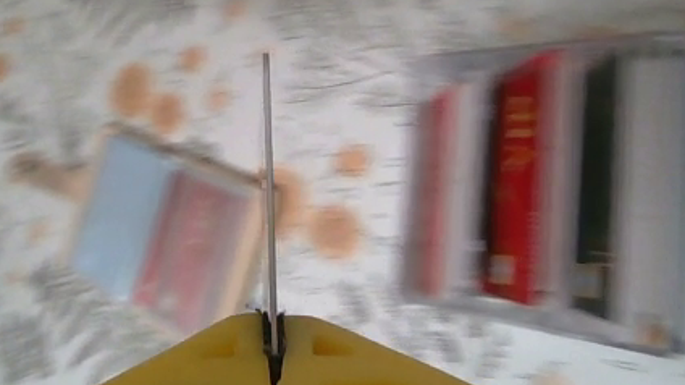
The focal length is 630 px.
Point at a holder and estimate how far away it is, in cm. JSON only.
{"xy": [168, 230], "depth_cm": 38.3}
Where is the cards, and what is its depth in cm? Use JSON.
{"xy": [569, 190], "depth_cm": 21.0}
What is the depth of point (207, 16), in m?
0.415
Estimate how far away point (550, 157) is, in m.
0.218
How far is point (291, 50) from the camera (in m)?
0.369
